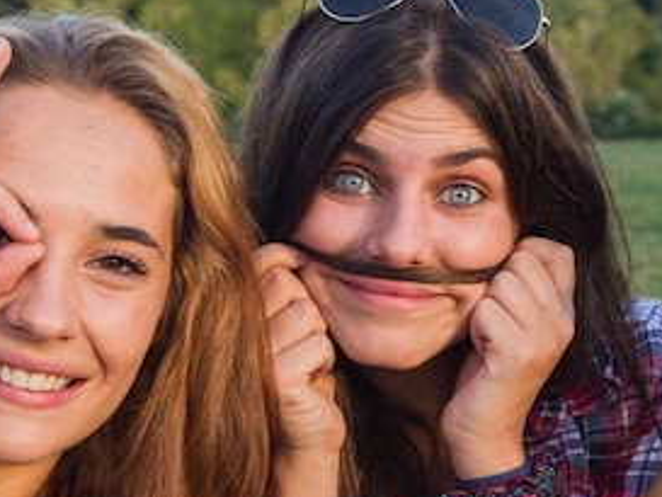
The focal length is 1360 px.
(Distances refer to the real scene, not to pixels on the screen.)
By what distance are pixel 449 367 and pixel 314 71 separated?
74 cm

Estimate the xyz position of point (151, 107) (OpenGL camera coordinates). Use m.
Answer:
(-0.35, 0.28, -2.73)

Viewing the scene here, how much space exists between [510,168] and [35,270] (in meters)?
1.06

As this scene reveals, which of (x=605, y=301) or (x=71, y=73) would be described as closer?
(x=71, y=73)

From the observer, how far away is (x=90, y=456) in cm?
285

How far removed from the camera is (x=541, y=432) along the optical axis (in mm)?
3106

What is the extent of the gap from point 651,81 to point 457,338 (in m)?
45.4

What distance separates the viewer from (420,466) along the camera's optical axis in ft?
10.2

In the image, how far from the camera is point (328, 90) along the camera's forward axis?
9.68ft

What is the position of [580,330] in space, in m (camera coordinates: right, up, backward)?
(0.59, -0.19, -3.17)

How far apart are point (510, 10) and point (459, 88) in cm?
31

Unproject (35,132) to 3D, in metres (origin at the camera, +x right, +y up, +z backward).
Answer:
(-0.54, 0.21, -2.54)

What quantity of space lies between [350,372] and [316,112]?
0.59 meters

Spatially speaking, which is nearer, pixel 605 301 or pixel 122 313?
pixel 122 313

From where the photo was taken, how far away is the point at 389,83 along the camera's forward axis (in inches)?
113

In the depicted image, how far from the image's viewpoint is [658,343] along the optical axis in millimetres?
3307

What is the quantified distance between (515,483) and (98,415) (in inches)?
33.0

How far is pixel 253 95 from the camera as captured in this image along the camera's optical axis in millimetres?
3312

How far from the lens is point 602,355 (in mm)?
3196

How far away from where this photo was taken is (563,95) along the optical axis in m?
3.17
